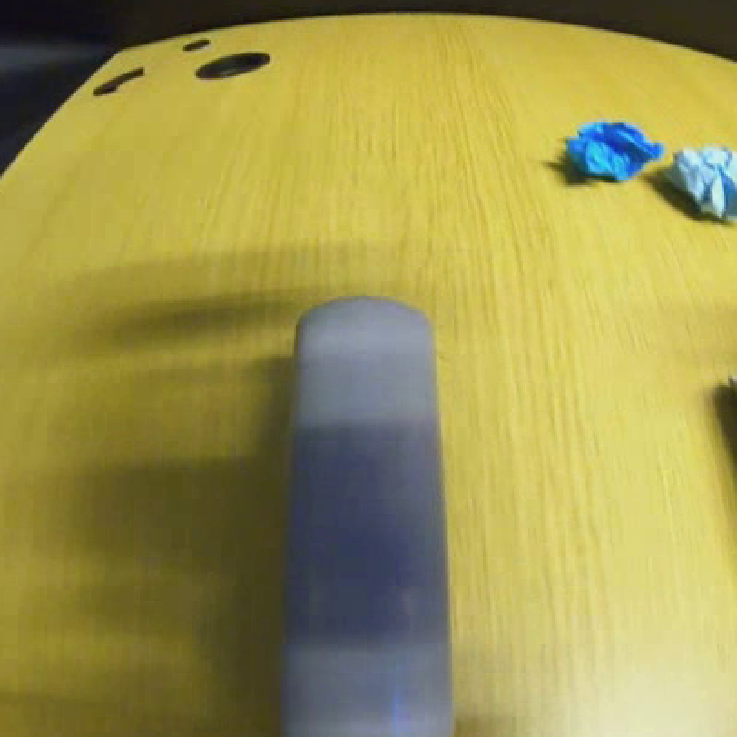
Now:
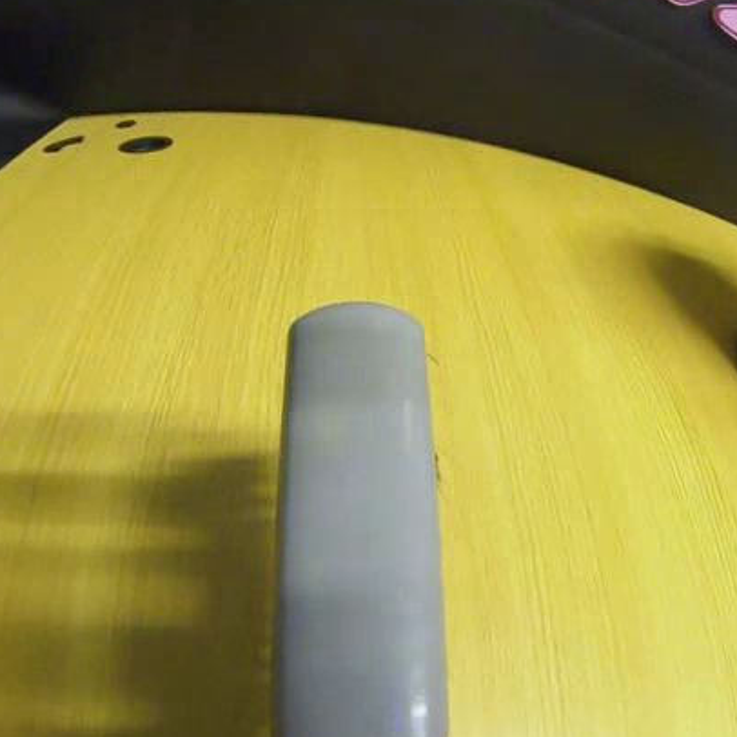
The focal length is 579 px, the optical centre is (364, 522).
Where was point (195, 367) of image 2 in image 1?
hidden
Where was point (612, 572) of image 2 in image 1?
out of view
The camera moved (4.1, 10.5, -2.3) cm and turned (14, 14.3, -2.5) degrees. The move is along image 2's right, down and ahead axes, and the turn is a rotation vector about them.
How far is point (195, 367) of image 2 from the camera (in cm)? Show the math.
Same point in image 1: hidden, so can't triangulate
Depth ≈ 28.6 cm
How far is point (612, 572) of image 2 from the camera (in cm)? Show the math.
Same point in image 1: out of view, so can't triangulate
Depth ≈ 26.5 cm
